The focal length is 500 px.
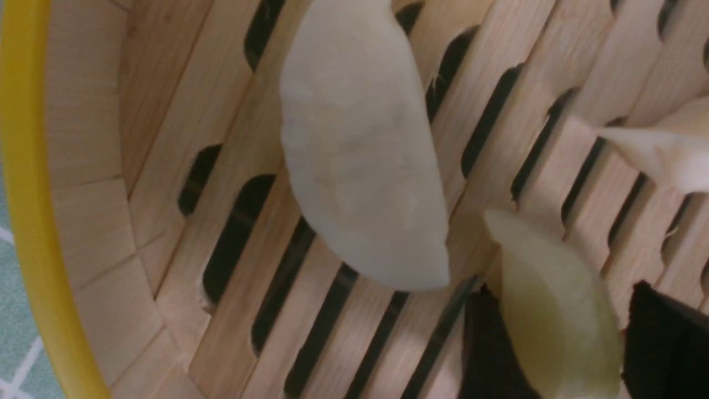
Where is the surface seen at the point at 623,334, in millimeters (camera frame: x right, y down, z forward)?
(61, 30, 119)

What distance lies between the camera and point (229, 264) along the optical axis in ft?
0.403

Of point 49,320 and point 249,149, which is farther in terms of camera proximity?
point 249,149

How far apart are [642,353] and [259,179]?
0.091 meters

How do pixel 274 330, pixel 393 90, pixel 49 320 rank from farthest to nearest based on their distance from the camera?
1. pixel 274 330
2. pixel 393 90
3. pixel 49 320

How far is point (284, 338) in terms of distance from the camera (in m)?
0.126

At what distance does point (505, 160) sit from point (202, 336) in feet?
0.283

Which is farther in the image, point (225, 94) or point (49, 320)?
point (225, 94)

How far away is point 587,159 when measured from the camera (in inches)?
4.94

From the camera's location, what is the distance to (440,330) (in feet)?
0.423

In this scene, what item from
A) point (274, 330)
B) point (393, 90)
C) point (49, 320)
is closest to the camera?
point (49, 320)

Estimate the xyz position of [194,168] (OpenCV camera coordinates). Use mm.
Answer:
(-40, -9, 119)

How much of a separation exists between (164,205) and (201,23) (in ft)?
0.140

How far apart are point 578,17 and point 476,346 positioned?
0.271 feet

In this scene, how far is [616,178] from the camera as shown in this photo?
0.416 feet

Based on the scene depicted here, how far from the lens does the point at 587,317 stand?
10.7 centimetres

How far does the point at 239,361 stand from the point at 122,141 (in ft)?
0.195

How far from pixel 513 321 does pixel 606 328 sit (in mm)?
19

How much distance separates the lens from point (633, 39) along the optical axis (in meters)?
0.122

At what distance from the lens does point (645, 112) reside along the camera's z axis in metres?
0.124

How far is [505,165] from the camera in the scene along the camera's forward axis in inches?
4.89

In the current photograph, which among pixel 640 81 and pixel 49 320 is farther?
pixel 640 81

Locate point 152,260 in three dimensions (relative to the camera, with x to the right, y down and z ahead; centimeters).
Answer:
(-5.0, 1.2, 12.0)
